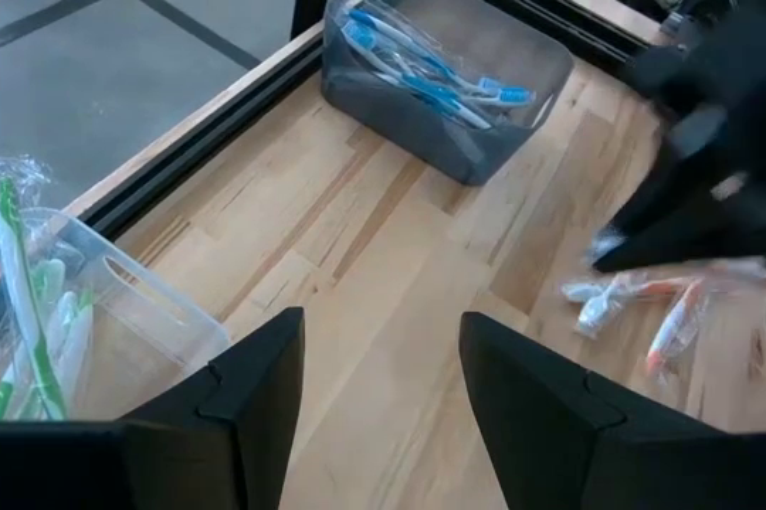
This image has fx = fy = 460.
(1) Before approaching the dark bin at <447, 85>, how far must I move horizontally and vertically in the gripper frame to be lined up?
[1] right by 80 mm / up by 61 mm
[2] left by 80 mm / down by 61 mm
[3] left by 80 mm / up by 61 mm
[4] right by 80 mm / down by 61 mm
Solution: [1] right by 80 mm / up by 61 mm
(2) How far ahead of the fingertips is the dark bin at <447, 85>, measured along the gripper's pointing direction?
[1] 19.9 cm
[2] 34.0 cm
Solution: [2] 34.0 cm
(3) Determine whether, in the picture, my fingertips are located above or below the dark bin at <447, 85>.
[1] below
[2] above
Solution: [1] below
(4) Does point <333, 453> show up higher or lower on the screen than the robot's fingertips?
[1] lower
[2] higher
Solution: [1] lower
